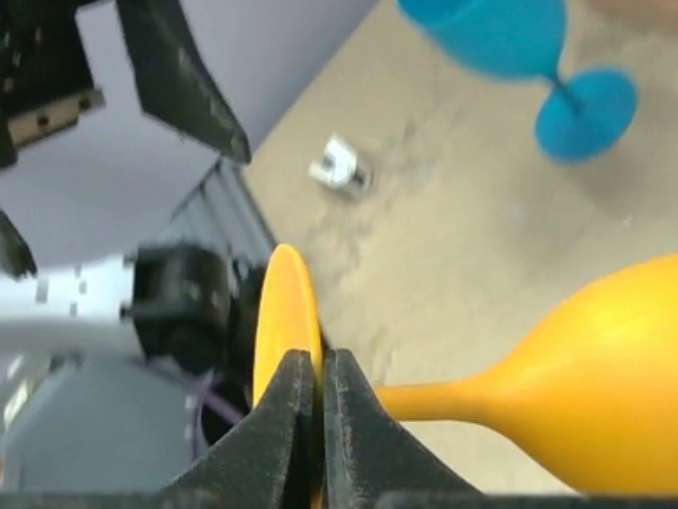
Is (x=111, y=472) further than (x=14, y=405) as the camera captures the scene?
No

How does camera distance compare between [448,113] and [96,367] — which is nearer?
[448,113]

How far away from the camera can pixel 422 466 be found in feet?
0.277

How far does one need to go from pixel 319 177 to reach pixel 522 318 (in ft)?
0.836

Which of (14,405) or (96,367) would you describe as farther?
(14,405)

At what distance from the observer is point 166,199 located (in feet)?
2.781

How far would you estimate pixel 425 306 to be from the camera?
547mm

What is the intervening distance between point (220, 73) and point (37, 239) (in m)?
0.278

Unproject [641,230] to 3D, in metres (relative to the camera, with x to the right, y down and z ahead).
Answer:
(0.186, -0.014, 0.451)

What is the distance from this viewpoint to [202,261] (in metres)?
0.545

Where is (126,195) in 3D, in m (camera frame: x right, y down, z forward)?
(-0.242, -0.066, 0.826)

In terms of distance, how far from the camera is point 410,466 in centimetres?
8.4

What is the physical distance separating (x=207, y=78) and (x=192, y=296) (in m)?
0.265

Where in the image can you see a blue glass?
[500,4]

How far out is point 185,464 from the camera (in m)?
0.656

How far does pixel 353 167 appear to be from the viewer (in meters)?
0.639

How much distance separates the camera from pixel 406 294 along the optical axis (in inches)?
22.23

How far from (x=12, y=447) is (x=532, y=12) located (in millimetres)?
826
